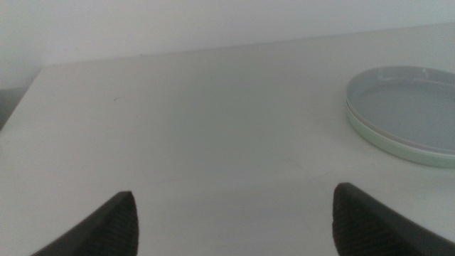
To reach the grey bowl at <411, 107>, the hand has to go right.
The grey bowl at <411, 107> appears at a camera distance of 43.6 centimeters.
